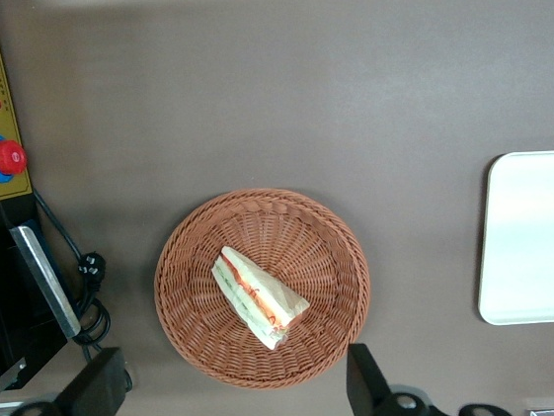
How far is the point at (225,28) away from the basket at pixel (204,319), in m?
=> Somewhere around 0.406 m.
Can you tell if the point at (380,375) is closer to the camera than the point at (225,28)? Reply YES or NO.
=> YES
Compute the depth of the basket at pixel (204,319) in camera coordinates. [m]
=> About 0.566 m.
